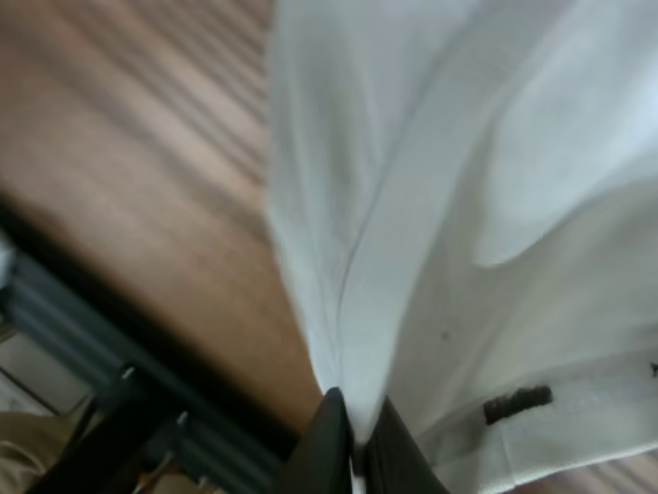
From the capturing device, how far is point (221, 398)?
249mm

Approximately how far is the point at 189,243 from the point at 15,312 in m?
0.134

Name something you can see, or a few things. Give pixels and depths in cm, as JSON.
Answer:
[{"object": "dark frame rail", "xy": [108, 371], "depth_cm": 25.9}]

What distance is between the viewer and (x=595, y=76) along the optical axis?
0.126m

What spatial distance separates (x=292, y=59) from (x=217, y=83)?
0.034 meters

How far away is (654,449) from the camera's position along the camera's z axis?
0.168m

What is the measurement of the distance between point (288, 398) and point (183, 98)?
0.152 m

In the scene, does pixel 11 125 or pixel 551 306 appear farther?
pixel 11 125

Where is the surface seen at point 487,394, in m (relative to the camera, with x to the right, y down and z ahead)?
(0.064, 0.060, 0.175)

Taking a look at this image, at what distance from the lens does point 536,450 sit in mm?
171

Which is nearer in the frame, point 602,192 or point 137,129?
point 602,192

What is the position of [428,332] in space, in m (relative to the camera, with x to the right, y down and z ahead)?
(0.039, 0.033, 0.170)

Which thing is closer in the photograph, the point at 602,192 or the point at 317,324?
the point at 602,192

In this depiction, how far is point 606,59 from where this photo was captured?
0.406 ft

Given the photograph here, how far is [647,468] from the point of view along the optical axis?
0.174 metres

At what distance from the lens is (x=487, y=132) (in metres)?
0.142

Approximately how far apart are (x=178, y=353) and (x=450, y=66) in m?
0.201

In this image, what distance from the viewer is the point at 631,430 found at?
16.2 cm
